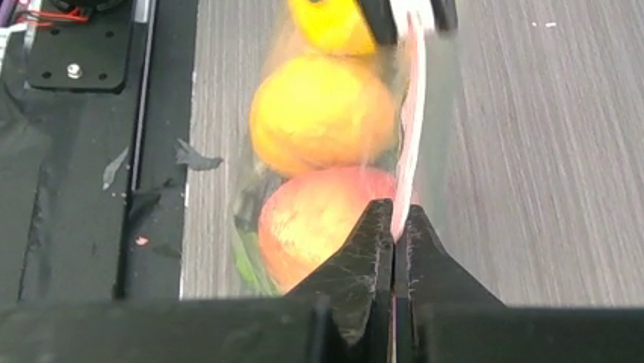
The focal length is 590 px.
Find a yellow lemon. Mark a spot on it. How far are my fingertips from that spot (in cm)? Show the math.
Where the fingertips would meet: pixel (396, 220), depth ~ 14.9 cm
Yellow lemon: pixel (322, 112), depth ~ 24.6 cm
Forward = object depth - fingertip depth = 24.6 - 14.9 = 9.7 cm
Right of the fingertips ~ -3.2 cm
Down from the fingertips ~ -3.3 cm
Straight-line distance = sqrt(forward**2 + right**2 + down**2) = sqrt(9.7**2 + (-3.2)**2 + (-3.3)**2) = 10.7 cm
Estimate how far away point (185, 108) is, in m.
0.474
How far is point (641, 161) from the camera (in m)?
0.538
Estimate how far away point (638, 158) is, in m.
0.538
